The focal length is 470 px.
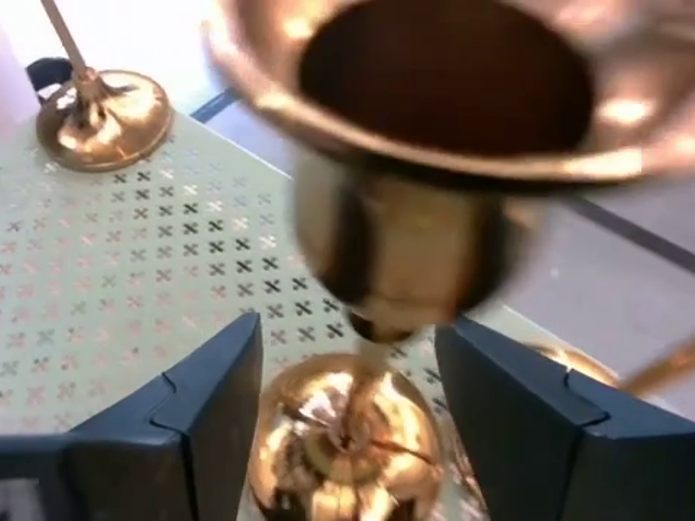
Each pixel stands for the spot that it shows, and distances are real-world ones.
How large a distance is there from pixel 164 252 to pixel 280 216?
5.3cm

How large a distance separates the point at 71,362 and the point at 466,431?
151mm

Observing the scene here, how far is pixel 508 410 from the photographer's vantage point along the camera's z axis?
7.8 centimetres

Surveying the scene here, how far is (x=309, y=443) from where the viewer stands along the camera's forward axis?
15.1 cm

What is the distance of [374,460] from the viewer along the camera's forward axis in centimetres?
14.8

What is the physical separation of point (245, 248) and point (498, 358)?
0.466 feet

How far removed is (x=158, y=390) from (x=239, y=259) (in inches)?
5.32

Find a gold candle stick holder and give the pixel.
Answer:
(411, 172)

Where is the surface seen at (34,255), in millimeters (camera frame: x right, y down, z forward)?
(-136, -2, 194)

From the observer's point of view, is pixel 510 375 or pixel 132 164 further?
pixel 132 164

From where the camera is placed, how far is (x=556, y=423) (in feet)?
0.217

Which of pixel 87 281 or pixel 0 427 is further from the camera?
pixel 87 281

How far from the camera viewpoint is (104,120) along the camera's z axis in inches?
8.67

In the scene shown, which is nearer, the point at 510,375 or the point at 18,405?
the point at 510,375

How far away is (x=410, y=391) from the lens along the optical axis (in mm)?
166

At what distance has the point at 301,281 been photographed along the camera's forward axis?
0.640ft

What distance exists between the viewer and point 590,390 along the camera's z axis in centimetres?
7.1

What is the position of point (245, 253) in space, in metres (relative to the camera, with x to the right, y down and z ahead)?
(-0.044, -0.003, 0.201)
